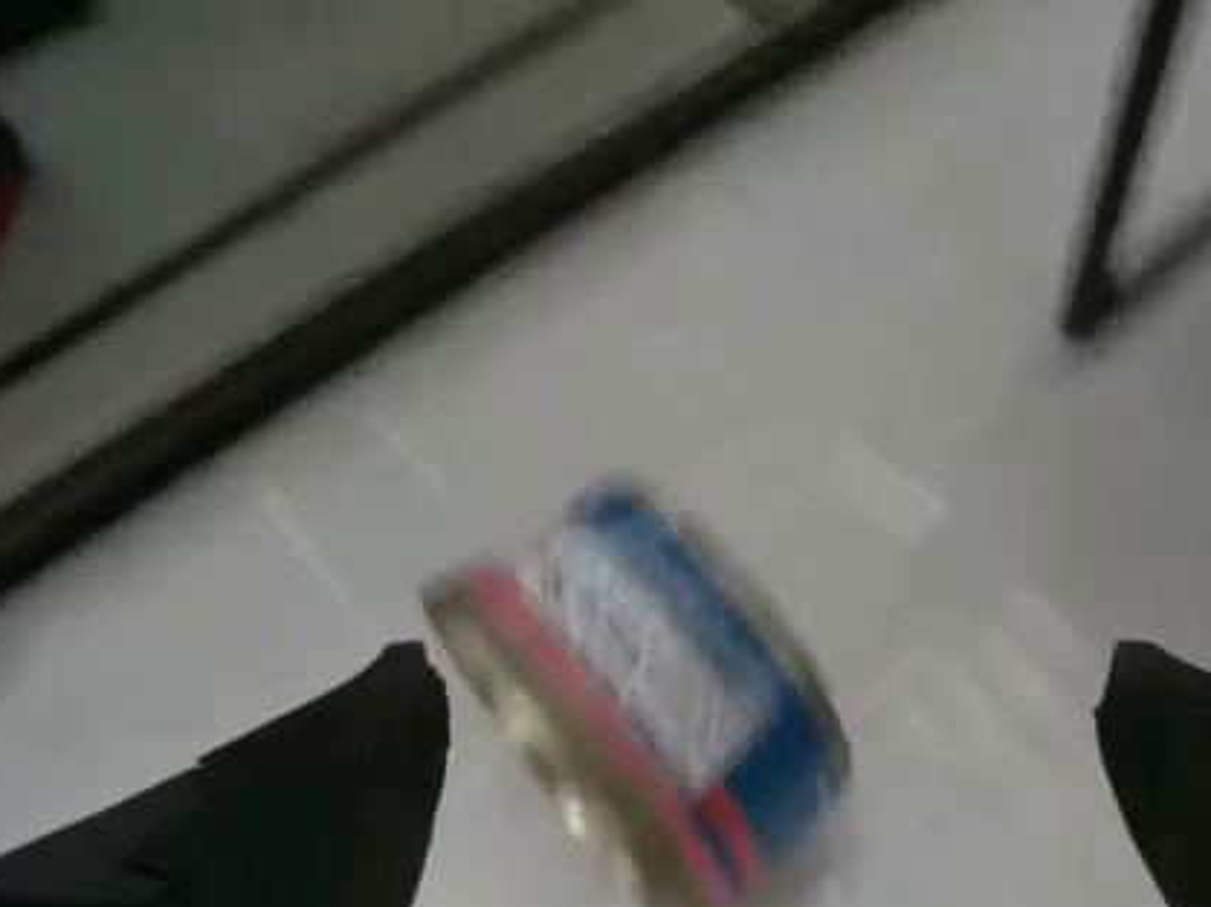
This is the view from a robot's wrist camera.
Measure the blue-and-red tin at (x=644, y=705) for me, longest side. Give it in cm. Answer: 6.5 cm, roughly.
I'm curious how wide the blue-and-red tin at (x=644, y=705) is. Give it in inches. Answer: About 1.8 in.
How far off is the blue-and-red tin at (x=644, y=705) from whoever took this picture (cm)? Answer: Its depth is about 13.7 cm.
